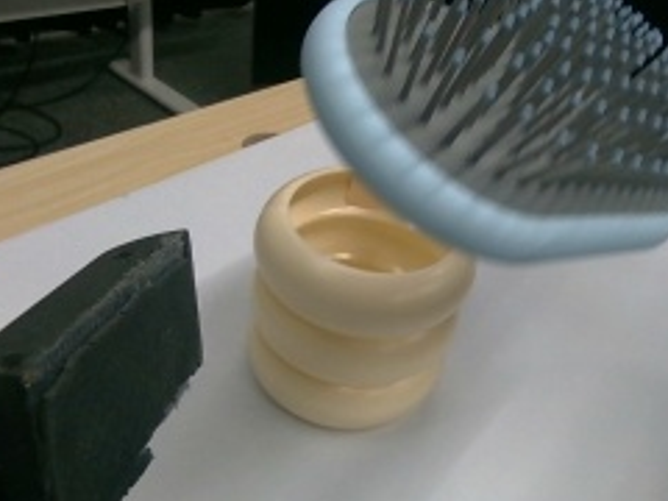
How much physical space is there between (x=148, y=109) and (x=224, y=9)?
0.81 m

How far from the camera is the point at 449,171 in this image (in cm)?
9.9

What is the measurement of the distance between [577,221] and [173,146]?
44.1 centimetres

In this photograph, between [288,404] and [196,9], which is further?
[196,9]

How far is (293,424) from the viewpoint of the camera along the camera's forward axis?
304 millimetres

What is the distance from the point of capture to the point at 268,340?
28.7 cm

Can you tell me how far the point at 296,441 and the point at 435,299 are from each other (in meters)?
0.10

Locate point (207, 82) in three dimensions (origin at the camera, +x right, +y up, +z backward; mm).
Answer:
(-390, 532, -1949)

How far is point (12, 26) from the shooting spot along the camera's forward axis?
188.4 cm

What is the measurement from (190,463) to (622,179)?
9.09 inches

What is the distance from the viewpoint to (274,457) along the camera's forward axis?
0.951 ft

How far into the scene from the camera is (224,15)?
7.751ft

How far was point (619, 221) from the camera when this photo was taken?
12.1 centimetres

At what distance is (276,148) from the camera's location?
1.618ft

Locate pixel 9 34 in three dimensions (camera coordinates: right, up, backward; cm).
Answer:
(-94.9, 64.3, -190.1)

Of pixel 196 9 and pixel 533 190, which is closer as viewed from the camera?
pixel 533 190

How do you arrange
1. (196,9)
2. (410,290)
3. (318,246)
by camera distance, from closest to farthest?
1. (410,290)
2. (318,246)
3. (196,9)

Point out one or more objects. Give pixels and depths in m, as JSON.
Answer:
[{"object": "hairbrush", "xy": [510, 146], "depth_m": 0.105}, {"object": "cream cup", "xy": [354, 301], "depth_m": 0.245}]
